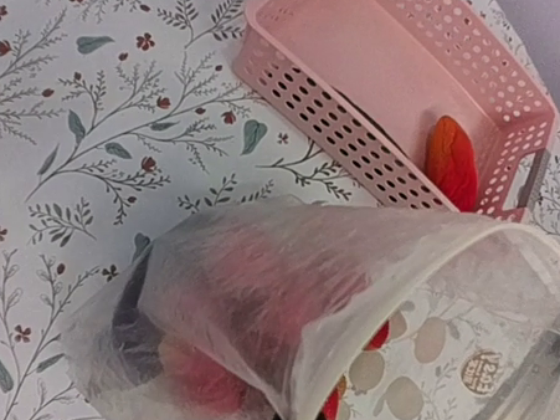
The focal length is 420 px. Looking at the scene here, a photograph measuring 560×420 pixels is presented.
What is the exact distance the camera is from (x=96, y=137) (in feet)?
1.00

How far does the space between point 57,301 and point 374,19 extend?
402 millimetres

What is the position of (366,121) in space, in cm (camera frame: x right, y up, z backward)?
(6.2, 6.4, -29.4)

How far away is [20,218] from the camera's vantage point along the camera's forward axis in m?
0.28

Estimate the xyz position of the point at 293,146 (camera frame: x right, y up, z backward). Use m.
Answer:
(0.012, 0.055, -0.360)

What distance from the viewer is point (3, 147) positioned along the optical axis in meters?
0.28

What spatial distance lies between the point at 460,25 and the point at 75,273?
42.2cm

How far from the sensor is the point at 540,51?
1.770 feet

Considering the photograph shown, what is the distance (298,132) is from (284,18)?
0.368 ft

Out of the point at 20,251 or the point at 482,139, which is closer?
the point at 20,251

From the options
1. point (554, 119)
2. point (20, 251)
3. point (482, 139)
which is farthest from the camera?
point (482, 139)

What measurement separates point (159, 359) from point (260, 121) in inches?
8.15

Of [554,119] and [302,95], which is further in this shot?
[554,119]

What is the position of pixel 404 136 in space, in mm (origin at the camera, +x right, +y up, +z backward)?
(121, 73, -399)

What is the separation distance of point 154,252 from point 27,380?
139mm

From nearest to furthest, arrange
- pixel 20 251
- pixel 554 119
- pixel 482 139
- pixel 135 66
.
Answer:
pixel 20 251, pixel 135 66, pixel 554 119, pixel 482 139

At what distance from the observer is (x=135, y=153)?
1.030 feet

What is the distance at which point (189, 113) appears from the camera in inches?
13.15

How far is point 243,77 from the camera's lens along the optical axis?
34.6 cm

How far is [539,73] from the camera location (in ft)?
1.84

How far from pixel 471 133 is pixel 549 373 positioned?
1.060 feet

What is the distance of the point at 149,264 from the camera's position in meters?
0.29

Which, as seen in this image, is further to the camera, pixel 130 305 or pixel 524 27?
pixel 524 27
